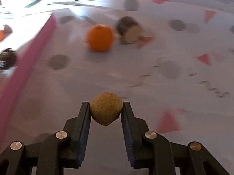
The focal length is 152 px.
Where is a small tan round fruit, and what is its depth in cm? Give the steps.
Position in the image: (106, 108)
Edges: (92, 117), (120, 97)
Size in pixels = sqrt((120 - 92)**2 + (117 - 97)**2) = 34 px
Physical size ~ 2.6 cm
Distance = focal length * physical size / size in pixels = 152 * 2.6 / 34 = 11.6 cm
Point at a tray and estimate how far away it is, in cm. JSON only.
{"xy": [40, 47], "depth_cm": 23.3}
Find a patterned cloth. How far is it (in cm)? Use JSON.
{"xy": [207, 66], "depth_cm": 18.4}
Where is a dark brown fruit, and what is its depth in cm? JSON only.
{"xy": [128, 33], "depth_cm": 21.0}
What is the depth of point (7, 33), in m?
0.307
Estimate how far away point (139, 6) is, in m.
0.280
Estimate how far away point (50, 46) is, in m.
0.242
